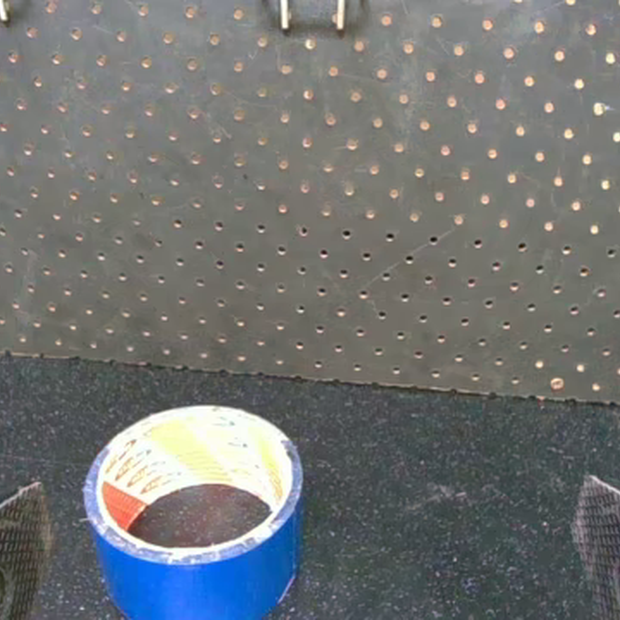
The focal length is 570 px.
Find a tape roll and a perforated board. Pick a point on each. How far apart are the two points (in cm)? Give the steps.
Tape roll: pixel (192, 446), depth ≈ 27.6 cm
Perforated board: pixel (514, 197), depth ≈ 31.3 cm
Offset across the image ≈ 21.5 cm
Depth offset = 31.3 − 27.6 = 3.7 cm
Straight-line distance = √(offset across the image² + depth offset²) = √(21.5² + 3.7²) = 21.8 cm
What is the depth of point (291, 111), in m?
0.30
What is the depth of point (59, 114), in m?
0.32
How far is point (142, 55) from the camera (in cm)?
30.1
